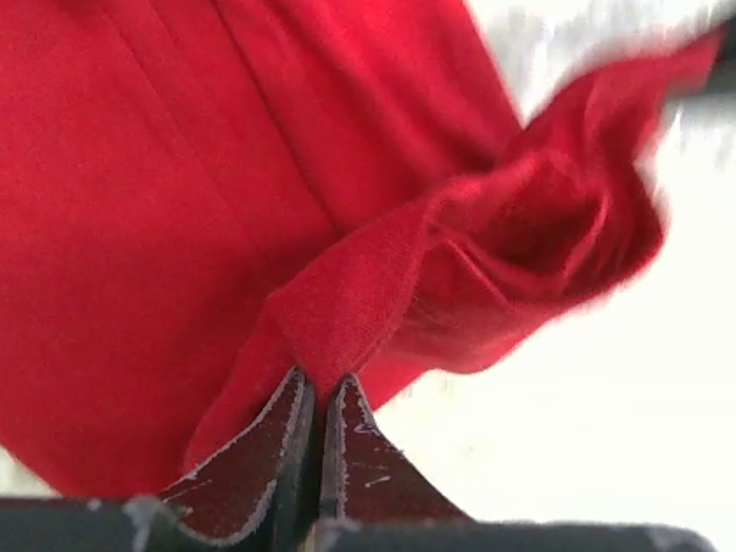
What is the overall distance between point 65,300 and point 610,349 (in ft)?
0.904

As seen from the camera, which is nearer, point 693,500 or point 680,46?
point 680,46

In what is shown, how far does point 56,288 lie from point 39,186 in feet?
0.104

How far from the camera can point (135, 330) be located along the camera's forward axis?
0.230 m

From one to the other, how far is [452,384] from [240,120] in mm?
151

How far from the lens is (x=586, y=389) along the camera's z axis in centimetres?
36.1

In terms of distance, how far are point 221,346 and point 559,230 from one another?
0.131 m

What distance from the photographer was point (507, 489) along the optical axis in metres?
0.337

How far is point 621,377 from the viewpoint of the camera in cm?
37.6

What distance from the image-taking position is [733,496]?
45.0 centimetres

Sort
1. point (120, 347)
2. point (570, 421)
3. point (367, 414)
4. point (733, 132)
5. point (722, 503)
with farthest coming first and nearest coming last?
point (722, 503) > point (733, 132) > point (570, 421) > point (120, 347) > point (367, 414)

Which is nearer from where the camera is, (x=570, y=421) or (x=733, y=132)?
(x=570, y=421)

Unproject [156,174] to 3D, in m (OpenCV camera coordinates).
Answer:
(-0.070, -0.033, 0.226)

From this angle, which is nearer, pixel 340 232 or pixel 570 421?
pixel 340 232

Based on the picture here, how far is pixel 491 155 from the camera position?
295 mm

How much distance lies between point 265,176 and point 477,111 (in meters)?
0.104

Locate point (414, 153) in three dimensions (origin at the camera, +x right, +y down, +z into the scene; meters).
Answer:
(0.018, -0.048, 0.273)

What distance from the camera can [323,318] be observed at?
5.45 inches

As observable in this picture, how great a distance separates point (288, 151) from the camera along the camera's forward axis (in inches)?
9.93

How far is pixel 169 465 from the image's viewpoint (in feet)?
0.784

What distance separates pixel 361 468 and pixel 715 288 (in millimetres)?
389

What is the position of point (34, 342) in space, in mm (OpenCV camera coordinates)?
(-105, 21, 212)

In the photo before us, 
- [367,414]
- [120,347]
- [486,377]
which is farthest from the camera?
[486,377]
